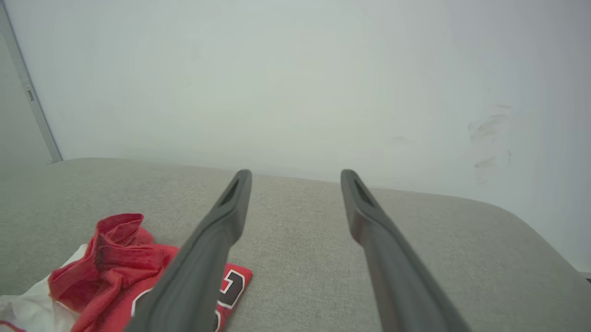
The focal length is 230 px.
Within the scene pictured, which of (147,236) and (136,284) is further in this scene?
(147,236)

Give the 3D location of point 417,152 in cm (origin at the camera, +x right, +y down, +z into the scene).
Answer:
(31.4, -2.8, 57.1)

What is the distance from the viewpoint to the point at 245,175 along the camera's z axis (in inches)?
4.01

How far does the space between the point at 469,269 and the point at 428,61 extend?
42.8cm

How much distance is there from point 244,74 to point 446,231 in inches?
22.13

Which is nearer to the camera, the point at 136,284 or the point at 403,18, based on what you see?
the point at 136,284

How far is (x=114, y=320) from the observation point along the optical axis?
7.15 inches

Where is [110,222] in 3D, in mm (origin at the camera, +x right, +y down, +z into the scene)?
(-203, 66, 243)

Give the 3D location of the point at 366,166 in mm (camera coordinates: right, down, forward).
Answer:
(199, 8, 615)

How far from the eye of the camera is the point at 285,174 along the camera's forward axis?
68.2 centimetres

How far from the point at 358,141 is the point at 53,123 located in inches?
45.37

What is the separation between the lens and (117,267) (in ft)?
0.70

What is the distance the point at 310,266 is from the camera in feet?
0.89

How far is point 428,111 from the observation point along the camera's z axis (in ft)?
1.74

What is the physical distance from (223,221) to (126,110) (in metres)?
0.86

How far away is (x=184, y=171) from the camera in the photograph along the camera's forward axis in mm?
525

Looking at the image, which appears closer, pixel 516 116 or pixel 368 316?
pixel 368 316

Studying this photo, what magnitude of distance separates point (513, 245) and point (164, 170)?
0.68 meters

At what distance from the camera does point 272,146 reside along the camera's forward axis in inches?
25.86

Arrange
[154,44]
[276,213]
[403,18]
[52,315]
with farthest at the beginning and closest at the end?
[154,44] > [403,18] > [276,213] > [52,315]

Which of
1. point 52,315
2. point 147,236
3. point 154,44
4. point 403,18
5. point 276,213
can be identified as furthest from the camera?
point 154,44

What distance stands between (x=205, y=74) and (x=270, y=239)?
518 mm

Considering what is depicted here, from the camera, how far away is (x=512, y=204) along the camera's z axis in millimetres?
560
